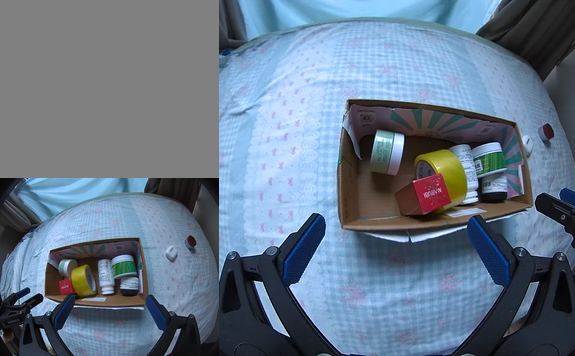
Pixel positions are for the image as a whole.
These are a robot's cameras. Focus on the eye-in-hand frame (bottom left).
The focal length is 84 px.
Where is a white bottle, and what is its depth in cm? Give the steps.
Position in the image: (106, 275)
Endpoints: (104, 259), (108, 293)
Size in the image = √((108 − 104)² + (293 − 259)²) = 34 px
Physical size ≈ 10.6 cm
Depth = focal length × physical size / size in the image = 84 × 10.6 / 34 = 26.2 cm
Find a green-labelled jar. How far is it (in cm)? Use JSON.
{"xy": [124, 267], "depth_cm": 21.9}
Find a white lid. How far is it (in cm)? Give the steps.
Position in the image: (123, 258)
Endpoints: (111, 261), (133, 257)
Size in the image = √((133 − 111)² + (261 − 257)²) = 22 px
Physical size ≈ 6.3 cm
Depth = focal length × physical size / size in the image = 84 × 6.3 / 22 = 24.1 cm
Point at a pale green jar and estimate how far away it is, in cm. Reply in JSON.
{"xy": [67, 265], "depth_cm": 25.3}
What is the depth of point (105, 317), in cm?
25.7
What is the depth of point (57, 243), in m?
0.387
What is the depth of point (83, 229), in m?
0.365
